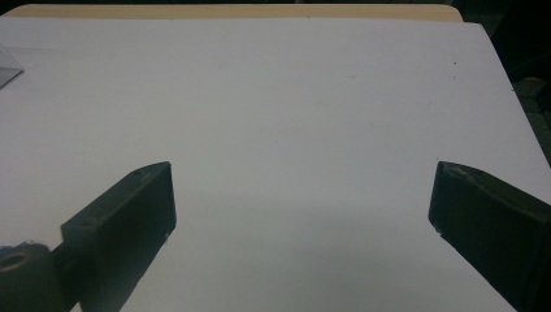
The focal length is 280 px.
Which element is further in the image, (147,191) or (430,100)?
(430,100)

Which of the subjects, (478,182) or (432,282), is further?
(432,282)

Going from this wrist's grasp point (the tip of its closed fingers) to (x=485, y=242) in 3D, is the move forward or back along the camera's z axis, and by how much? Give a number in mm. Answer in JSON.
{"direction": "back", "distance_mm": 42}

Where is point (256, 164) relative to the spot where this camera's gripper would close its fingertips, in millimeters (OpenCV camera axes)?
(-23, 1, 112)

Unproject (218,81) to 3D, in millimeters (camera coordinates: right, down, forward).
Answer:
(-60, -79, 301)

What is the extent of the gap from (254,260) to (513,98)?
257 millimetres

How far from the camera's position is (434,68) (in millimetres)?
278

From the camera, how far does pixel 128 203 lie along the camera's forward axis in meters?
0.068

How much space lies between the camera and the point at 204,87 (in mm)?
296

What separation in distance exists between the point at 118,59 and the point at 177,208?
253 millimetres

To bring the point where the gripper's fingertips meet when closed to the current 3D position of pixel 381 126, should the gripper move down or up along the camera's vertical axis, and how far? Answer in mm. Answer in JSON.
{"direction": "up", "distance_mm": 31}

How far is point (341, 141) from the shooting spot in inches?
9.09

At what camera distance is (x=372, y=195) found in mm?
197

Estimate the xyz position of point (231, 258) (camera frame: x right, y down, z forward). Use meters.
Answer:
(-0.027, 0.065, 0.179)

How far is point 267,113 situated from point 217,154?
0.198 feet

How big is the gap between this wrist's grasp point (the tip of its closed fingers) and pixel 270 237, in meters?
0.087

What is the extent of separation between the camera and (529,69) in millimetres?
993

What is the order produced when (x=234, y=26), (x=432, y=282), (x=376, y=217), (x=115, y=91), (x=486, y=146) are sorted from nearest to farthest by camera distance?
(x=432, y=282) < (x=376, y=217) < (x=486, y=146) < (x=115, y=91) < (x=234, y=26)

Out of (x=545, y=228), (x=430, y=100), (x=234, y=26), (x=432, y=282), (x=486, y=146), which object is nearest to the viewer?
(x=545, y=228)

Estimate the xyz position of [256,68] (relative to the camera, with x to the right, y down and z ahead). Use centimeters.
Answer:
(-2.0, -9.5, 30.9)

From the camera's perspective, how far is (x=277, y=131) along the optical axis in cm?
24.4

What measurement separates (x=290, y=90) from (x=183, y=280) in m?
0.190

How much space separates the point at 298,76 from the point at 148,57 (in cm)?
19.3

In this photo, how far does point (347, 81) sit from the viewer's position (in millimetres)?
279

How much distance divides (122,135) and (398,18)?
371 mm

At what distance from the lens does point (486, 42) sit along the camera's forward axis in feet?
0.975

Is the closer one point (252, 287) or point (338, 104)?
point (252, 287)
